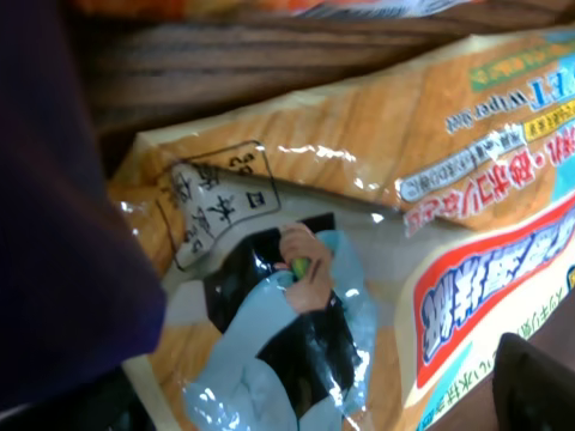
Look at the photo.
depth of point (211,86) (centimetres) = 8
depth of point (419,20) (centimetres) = 10
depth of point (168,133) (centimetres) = 8
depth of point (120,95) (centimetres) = 7
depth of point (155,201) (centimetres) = 8
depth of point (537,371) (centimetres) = 7
